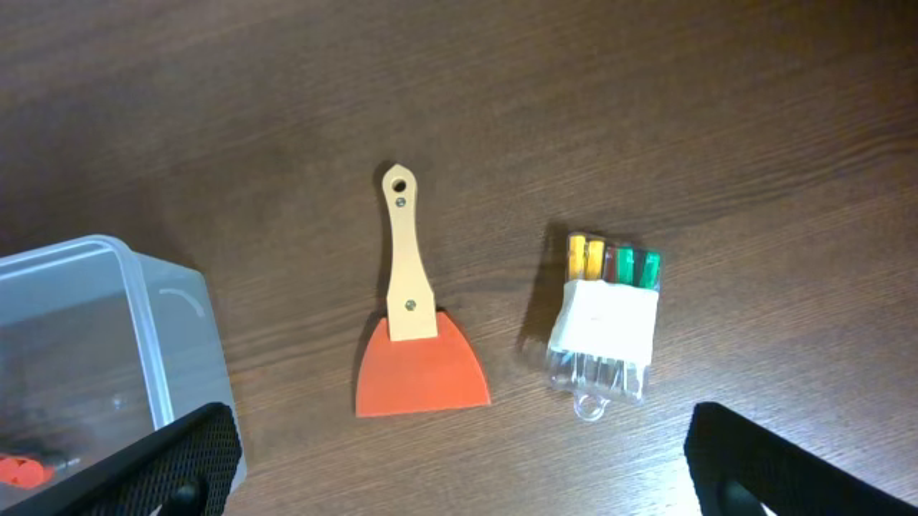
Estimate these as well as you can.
With respect to the fingers, the wooden handle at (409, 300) is located on the left.
Along the camera's viewing axis, the orange scraper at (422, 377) is thirty-four centimetres out.
With respect to the fingers, the orange scraper is located on the left.
